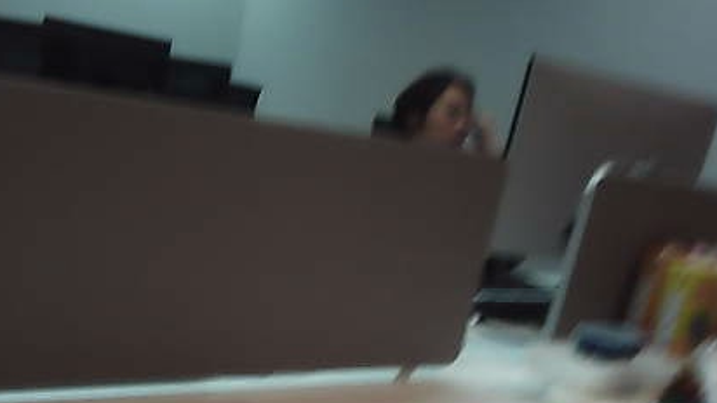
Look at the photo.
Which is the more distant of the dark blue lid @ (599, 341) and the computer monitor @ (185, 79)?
the computer monitor
